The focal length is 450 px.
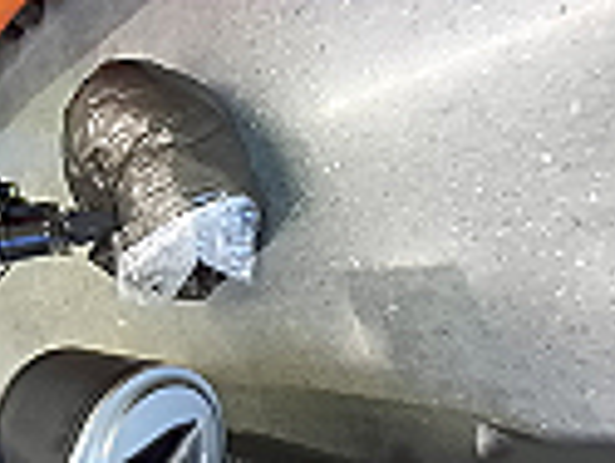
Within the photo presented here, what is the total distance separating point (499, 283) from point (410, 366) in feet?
0.47

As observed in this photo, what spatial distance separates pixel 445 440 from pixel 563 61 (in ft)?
1.33

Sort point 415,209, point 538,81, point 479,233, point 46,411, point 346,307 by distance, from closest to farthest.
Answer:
1. point 46,411
2. point 538,81
3. point 479,233
4. point 415,209
5. point 346,307

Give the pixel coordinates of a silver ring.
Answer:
[214, 401]

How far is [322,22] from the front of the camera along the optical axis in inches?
22.11

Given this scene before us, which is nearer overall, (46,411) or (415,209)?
(46,411)

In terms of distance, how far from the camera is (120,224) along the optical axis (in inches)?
21.75

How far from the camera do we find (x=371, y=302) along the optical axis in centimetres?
54.9

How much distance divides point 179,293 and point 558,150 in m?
0.51

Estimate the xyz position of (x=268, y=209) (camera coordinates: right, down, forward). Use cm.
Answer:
(-5.7, -3.2, 63.8)

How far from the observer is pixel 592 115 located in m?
0.41

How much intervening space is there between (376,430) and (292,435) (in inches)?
5.60

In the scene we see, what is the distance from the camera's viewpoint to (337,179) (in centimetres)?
56.6

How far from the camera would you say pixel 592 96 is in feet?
1.33

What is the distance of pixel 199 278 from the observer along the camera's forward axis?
2.189 ft

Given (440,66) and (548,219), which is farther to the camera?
(440,66)

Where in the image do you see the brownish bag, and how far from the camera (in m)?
(154,135), 0.522 m

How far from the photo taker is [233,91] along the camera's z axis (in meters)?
0.66

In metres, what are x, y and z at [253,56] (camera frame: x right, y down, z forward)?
(-0.078, -0.251, 0.632)
